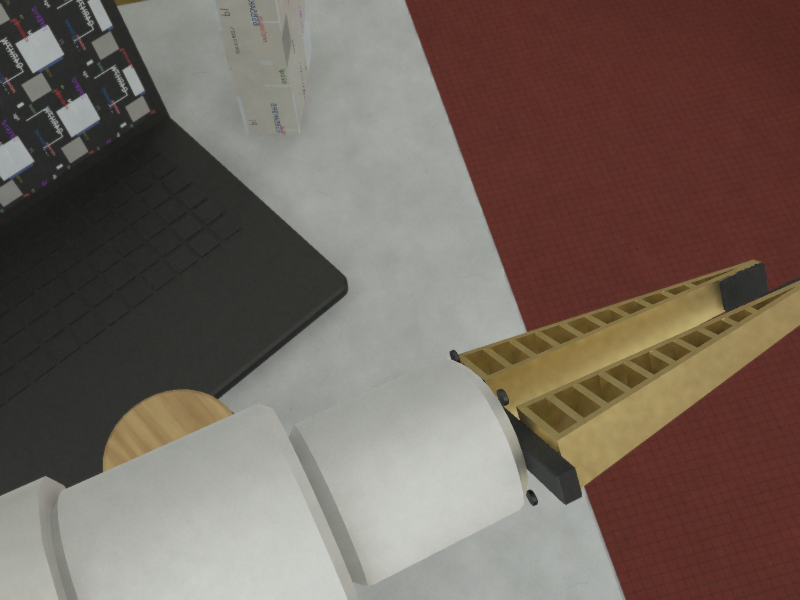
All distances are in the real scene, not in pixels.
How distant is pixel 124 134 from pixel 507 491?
1.629 ft

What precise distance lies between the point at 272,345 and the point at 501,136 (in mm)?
1032

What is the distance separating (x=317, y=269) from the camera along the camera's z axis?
0.592 metres

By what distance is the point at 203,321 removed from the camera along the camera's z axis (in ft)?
1.883

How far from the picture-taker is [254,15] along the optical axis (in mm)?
567

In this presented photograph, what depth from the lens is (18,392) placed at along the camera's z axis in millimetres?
550

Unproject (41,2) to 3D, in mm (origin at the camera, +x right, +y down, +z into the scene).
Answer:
(-229, -190, 558)

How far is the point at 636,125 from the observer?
151.9 cm

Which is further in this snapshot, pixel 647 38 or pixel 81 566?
pixel 647 38

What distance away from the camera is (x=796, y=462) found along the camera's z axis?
3.963ft

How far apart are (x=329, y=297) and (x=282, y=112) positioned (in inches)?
6.17

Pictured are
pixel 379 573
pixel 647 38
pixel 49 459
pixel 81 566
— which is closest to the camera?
pixel 81 566

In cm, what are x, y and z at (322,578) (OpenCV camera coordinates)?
(-2.0, 7.1, 22.2)

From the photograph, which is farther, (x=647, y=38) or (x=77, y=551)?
(x=647, y=38)

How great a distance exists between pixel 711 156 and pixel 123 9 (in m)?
1.062

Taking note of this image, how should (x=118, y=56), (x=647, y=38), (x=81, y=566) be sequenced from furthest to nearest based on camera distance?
(x=647, y=38) > (x=118, y=56) > (x=81, y=566)

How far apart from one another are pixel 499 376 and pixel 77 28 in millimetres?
442

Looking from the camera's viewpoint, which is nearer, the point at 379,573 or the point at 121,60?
the point at 379,573

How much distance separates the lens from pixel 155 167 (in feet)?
2.096

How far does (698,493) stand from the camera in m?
1.189

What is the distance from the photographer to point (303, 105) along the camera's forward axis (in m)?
0.680

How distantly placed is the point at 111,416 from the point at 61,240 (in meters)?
0.143

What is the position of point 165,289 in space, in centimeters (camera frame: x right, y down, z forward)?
(-15.8, -0.7, 58.7)
